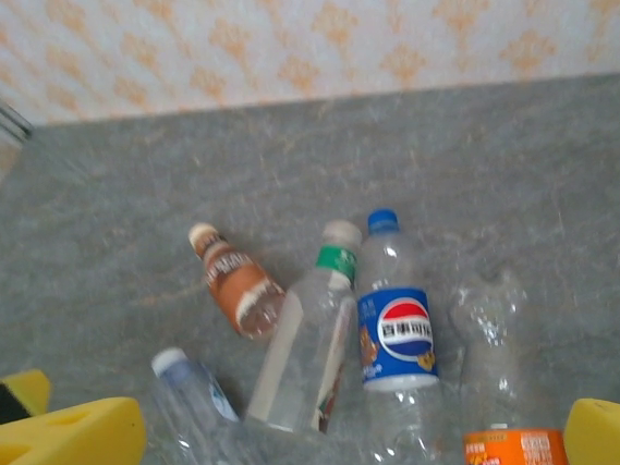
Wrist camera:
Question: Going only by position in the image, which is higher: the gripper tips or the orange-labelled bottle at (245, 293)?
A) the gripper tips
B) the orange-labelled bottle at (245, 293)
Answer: B

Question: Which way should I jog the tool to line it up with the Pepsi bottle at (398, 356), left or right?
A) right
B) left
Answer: A

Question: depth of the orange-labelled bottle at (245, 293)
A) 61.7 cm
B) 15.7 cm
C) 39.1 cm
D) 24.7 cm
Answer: C

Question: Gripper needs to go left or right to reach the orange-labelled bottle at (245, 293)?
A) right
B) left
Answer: B

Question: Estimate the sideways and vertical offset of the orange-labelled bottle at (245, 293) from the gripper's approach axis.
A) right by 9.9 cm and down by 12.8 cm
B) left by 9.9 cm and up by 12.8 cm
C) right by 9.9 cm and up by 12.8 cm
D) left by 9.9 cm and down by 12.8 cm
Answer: D

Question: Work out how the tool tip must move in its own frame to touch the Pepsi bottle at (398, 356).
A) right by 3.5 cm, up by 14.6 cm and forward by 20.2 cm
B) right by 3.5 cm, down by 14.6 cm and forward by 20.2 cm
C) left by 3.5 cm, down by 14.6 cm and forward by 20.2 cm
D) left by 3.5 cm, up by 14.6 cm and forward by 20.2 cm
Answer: B

